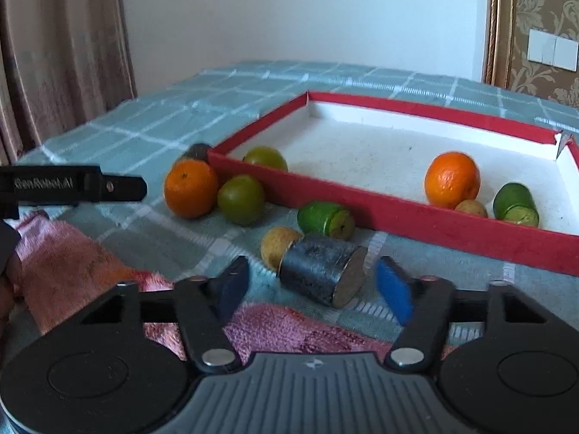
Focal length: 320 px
The picture puts the pink towel @ [64, 265] at a depth of 0.153 meters.
From the image, the width of the green fruit @ [241, 197] is estimated at 0.032 meters.
The distance of the pink towel @ [64, 265] from the green fruit @ [241, 197] is about 0.129 meters.
